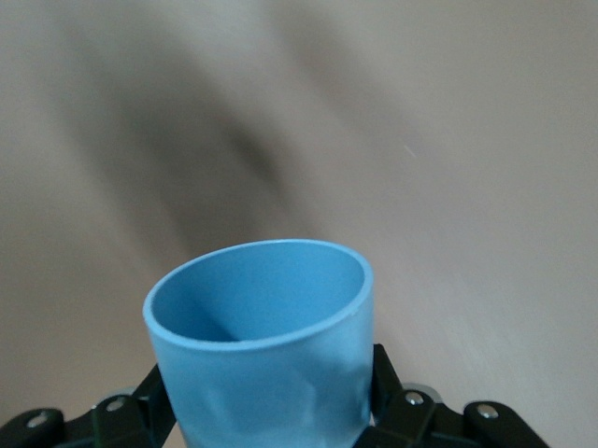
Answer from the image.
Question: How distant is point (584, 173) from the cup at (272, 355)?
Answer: approximately 302 mm

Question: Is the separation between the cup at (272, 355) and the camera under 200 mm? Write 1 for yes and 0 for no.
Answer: 1

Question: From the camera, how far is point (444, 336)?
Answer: approximately 295 mm

